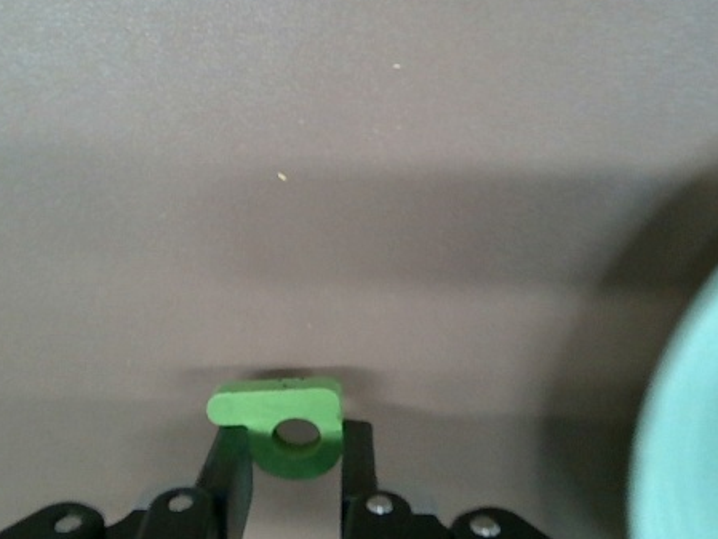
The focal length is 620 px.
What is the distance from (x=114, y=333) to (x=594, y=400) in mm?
133

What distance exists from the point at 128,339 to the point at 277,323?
41 mm

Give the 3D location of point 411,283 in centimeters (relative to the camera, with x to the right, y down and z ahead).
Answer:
(1.4, 0.4, 16.6)

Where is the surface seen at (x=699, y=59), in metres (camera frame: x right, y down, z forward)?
(0.085, -0.052, 0.153)

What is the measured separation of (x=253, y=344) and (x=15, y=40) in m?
0.099

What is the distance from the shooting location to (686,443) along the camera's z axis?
0.549ft

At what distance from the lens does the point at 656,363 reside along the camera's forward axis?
172 mm

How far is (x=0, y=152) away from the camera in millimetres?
155

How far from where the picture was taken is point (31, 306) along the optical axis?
165mm

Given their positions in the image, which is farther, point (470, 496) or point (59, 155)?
point (470, 496)

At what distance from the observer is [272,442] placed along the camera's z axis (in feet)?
0.509

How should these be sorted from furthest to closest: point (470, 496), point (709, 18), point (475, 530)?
point (470, 496), point (709, 18), point (475, 530)

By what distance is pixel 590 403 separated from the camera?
0.174 metres

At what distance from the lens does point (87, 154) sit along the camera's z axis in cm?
15.6

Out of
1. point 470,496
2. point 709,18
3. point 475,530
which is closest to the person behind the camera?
point 475,530

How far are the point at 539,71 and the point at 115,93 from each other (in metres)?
0.107

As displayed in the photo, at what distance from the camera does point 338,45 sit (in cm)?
15.0

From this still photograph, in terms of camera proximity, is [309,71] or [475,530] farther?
[309,71]

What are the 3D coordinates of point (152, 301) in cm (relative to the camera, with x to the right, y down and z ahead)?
(-5.6, 0.9, 16.6)

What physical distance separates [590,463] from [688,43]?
115 mm

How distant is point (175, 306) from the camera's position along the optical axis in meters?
0.166

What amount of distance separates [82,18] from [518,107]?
111 mm
